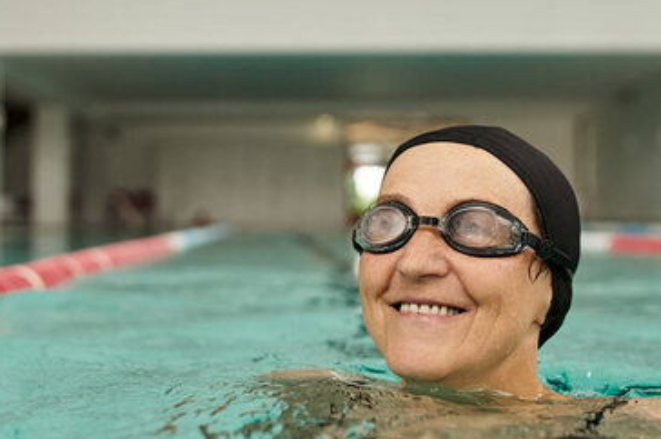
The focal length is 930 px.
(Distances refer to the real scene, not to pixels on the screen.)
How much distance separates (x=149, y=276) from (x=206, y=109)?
1706cm

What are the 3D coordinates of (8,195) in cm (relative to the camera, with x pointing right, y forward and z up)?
(-972, 2768, 73)

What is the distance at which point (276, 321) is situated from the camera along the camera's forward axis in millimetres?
4155

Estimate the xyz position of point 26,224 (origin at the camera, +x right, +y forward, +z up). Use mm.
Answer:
(-6763, 20458, -103)

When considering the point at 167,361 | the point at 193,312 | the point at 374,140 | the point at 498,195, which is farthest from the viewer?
the point at 374,140

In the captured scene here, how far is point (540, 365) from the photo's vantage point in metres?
2.74

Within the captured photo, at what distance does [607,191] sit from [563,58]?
8.83 m

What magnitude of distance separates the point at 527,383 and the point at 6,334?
2232 mm

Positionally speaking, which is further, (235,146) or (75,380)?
(235,146)

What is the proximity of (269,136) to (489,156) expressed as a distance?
26.5m

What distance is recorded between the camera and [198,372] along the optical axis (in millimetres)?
2637

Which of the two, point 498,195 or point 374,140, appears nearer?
point 498,195

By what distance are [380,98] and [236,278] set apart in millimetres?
15728

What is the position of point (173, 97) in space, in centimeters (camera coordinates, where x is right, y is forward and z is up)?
(-361, 2114, 282)

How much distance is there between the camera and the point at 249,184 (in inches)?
1151

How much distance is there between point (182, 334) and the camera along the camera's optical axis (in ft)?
11.9

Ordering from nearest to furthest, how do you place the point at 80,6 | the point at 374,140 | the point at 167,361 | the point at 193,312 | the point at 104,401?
the point at 104,401
the point at 167,361
the point at 193,312
the point at 80,6
the point at 374,140

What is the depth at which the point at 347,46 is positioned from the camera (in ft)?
45.5

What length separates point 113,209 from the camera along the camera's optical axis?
2347 centimetres

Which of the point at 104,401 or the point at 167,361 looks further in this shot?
the point at 167,361

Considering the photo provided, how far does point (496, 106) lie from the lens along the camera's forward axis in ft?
76.4

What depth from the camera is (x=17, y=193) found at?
2811cm

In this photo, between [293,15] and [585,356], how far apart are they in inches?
448
